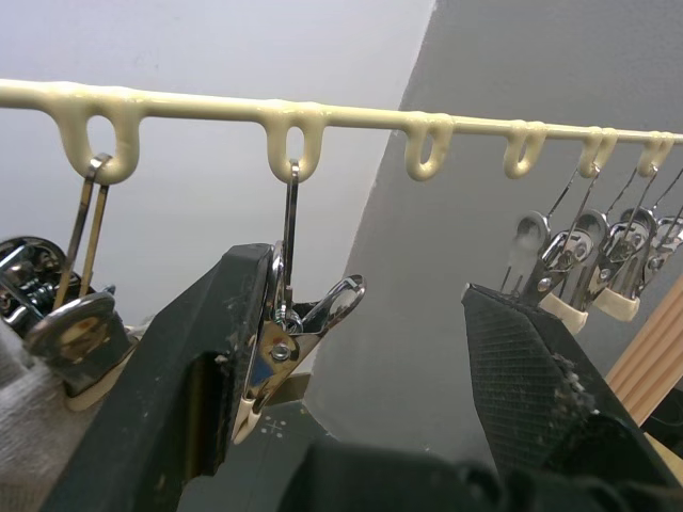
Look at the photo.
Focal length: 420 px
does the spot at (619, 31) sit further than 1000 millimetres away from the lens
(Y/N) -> N
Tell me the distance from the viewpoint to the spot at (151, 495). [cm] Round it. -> 6 centimetres
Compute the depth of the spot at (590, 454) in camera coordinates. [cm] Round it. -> 6 centimetres
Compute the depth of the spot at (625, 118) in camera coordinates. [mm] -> 540 millimetres
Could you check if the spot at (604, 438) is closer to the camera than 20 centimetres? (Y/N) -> Y
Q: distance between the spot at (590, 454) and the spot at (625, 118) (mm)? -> 618 millimetres
